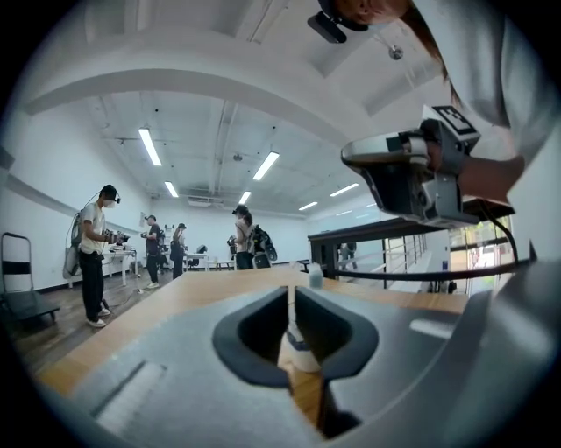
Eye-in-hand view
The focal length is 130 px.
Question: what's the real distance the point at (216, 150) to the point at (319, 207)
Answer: Taking depth into account, the point at (216, 150) and the point at (319, 207) are 4344 mm apart.

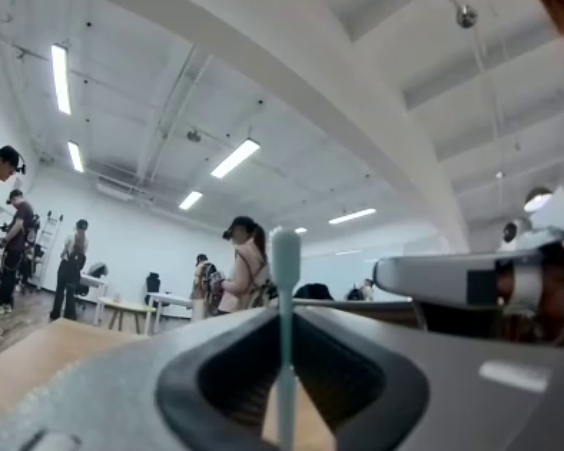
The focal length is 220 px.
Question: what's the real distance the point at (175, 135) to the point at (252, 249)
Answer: Taking depth into account, the point at (175, 135) and the point at (252, 249) are 2993 mm apart.

